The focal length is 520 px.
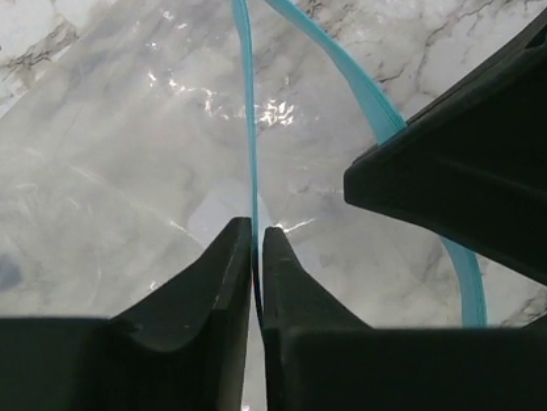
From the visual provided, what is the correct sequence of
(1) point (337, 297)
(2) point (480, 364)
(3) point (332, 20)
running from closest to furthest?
1. (2) point (480, 364)
2. (3) point (332, 20)
3. (1) point (337, 297)

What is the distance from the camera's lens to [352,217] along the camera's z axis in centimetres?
34.5

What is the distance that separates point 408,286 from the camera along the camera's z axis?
34.9 centimetres

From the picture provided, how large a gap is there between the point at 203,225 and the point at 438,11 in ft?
0.688

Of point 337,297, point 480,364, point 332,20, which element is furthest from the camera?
point 337,297

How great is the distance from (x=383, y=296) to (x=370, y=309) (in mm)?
13

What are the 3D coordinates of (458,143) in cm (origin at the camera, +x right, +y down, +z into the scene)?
(4.8, -1.6, 13.3)

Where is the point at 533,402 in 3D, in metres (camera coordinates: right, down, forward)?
(0.015, 0.011, 0.030)

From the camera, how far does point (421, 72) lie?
33.0 cm

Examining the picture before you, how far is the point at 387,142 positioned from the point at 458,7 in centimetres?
22.3

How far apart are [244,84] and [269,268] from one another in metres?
0.246

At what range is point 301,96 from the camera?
33.7 cm

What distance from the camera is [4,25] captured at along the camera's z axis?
0.342 meters

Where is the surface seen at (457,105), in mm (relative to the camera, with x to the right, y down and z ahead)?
(46, -25, 128)

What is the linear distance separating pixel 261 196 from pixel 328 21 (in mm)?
123

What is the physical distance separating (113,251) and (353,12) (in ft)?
0.749

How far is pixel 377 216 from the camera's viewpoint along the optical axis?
0.345 m

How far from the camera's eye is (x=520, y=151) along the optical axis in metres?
0.125

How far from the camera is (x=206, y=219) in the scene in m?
0.351

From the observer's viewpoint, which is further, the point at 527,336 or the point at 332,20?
the point at 332,20

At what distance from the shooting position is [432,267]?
34.6 cm

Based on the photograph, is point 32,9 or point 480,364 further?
point 32,9

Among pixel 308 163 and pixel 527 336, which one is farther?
pixel 308 163
